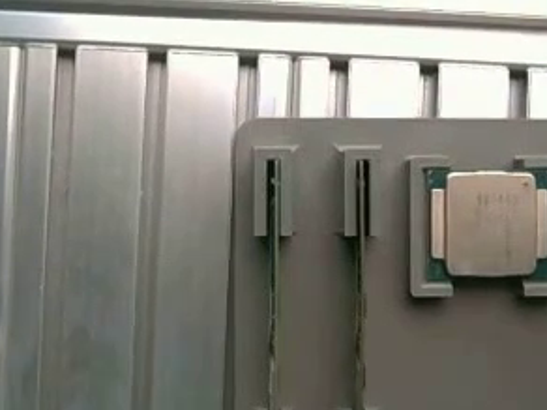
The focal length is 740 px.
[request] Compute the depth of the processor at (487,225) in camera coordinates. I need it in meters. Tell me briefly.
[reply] The z-distance from the camera to the processor at (487,225) is 0.300 meters.
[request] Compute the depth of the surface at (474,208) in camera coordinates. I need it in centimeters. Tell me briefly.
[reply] The surface at (474,208) appears at a camera distance of 30.0 centimeters.
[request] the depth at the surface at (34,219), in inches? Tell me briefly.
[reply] The camera is separated from the surface at (34,219) by 12.9 inches.
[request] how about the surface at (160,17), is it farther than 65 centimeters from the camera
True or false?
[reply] false
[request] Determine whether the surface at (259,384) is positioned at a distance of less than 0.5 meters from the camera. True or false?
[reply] true
